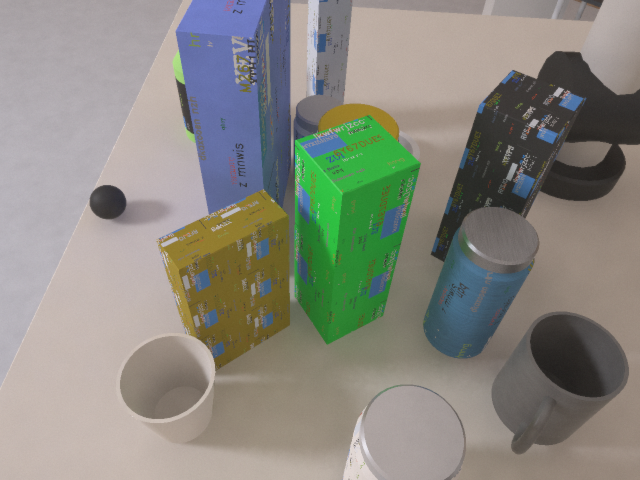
How far off is the box located at [349, 222] from the mug located at [569, 366]? In cm, please.
Approx. 26.1 cm
Out of the box located at [349, 222] and the mug located at [569, 366], which is closer in?
The box
Tell me how far into the scene the jar located at [479, 280] sits, measured from the camera. In cm, please.
Approx. 40.8 cm
